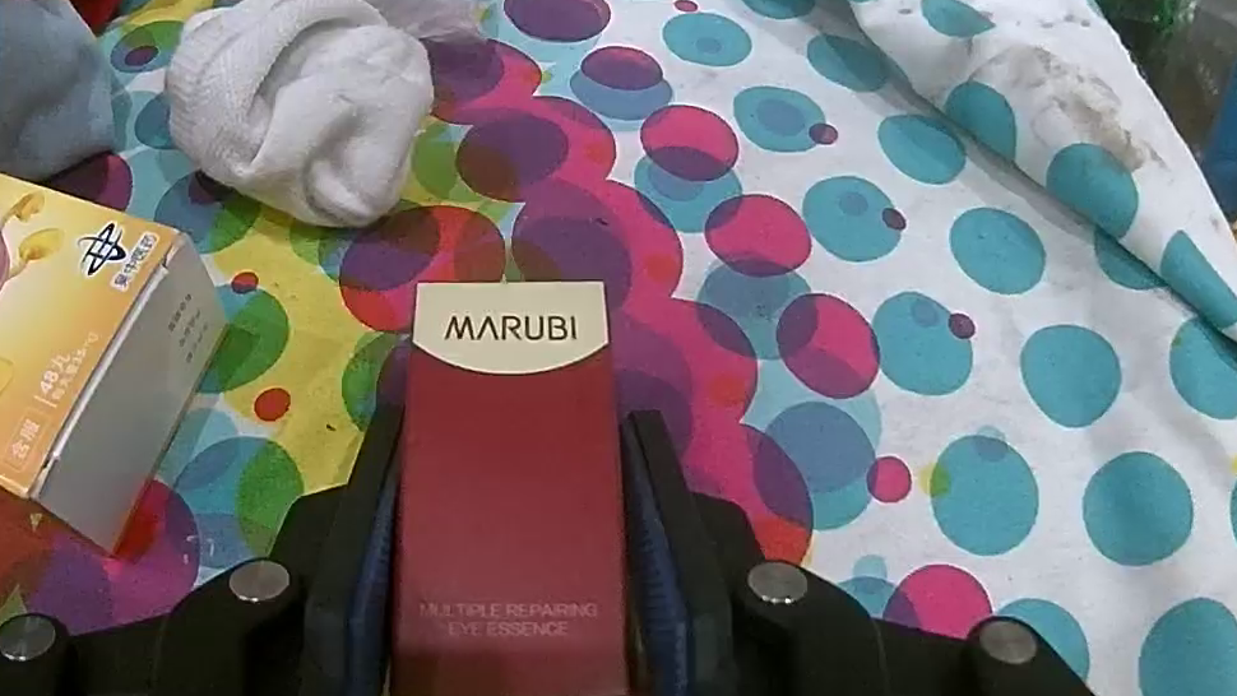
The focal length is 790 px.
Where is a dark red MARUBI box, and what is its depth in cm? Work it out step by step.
Location: (509, 495)
Edges: (398, 502), (624, 502)
Span in pixels = 624 − 398 = 226 px
Physical span ≈ 2.7 cm
Depth = focal length × physical span / span in pixels = 790 × 2.7 / 226 = 9.4 cm
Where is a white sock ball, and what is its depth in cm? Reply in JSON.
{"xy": [305, 100], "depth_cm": 14.5}
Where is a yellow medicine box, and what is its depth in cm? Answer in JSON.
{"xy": [12, 329], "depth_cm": 10.7}
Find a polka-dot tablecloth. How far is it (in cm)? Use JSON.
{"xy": [968, 265], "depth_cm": 15.8}
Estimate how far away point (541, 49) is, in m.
0.200
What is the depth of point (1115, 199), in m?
0.140
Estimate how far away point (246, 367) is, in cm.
13.9
